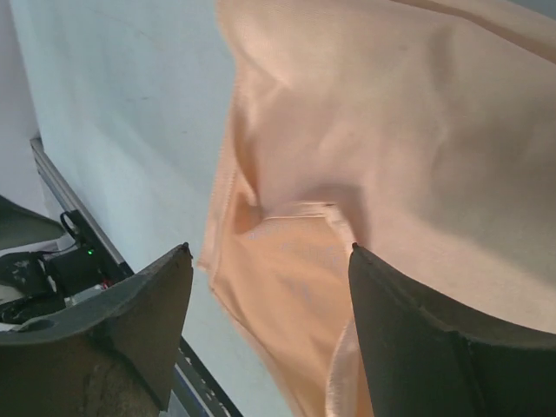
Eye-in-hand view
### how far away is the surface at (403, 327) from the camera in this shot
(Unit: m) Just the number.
0.087

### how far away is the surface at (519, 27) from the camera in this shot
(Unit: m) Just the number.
0.111

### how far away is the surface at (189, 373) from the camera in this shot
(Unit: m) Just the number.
0.447

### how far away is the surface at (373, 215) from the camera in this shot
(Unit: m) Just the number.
0.172

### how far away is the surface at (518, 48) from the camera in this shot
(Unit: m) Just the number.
0.113

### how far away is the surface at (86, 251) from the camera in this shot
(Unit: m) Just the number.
0.542

